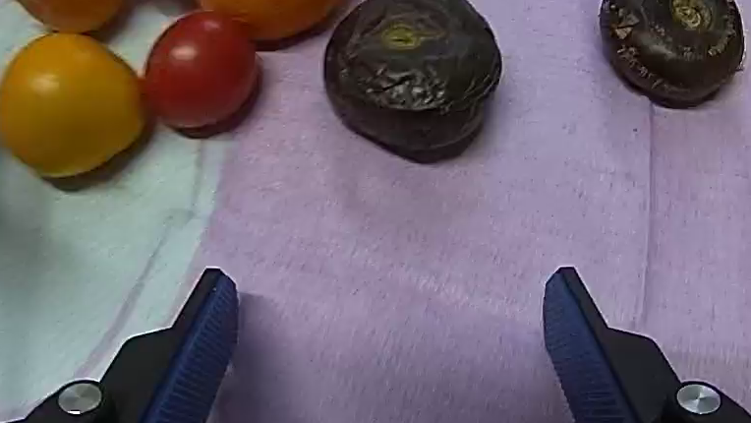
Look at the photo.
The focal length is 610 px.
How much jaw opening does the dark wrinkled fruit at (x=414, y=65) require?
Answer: roughly 1.7 inches
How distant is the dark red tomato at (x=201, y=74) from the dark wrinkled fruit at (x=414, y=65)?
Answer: roughly 2.1 inches
